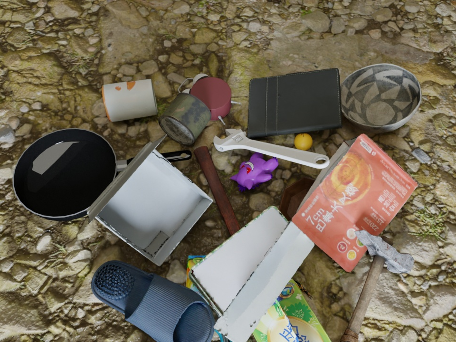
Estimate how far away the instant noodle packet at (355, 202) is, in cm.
84.8
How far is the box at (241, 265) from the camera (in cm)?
79.1
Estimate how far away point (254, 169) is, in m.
0.876
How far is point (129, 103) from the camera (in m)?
0.921
